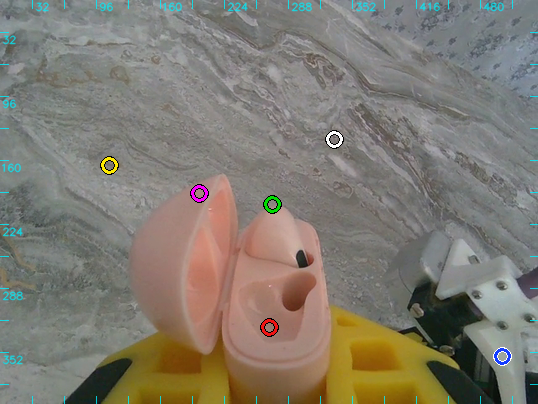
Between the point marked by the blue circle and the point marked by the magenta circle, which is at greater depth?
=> The point marked by the blue circle.
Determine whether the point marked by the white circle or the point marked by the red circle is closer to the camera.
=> The point marked by the red circle.
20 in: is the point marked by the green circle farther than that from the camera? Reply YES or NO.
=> NO.
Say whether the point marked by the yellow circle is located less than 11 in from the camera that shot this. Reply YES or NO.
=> YES.
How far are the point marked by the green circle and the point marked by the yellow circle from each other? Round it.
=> ~5 in.
